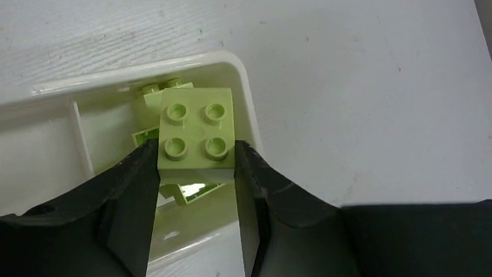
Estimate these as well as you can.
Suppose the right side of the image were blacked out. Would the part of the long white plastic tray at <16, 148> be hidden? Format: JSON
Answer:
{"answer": "no"}
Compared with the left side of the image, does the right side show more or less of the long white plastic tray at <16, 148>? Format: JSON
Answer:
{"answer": "less"}
